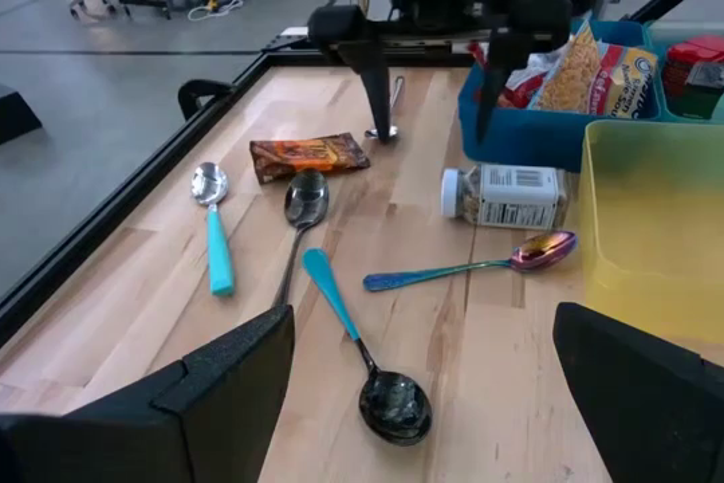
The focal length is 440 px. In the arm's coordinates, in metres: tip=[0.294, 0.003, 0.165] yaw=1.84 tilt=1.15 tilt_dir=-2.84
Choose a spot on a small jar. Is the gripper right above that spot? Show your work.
Small jar: pixel (503, 197)
Where the gripper would land: below the picture
Offset right in the picture ≈ 0.077 m
Offset up in the picture ≈ 0.227 m
Picture right, in the arm's axes = (cos(yaw), sin(yaw)) = (cos(1.84), sin(1.84)) = (-0.266, 0.964)
Picture up, in the arm's axes = (-sin(yaw), cos(yaw)) = (-0.964, -0.266)
Move = offset right × picture right + offset up × picture up = 0.077 × (-0.266, 0.964) + 0.227 × (-0.964, -0.266) = (-0.239, 0.014) m
Target = tip + move = (0.294, 0.003) + (-0.239, 0.014) = (0.055, 0.017) m
Length of the move = √((-0.239)² + 0.014²) = 0.239 m
Lined up (within 0.02 m)? 0.239 ≥ 0.02, so no
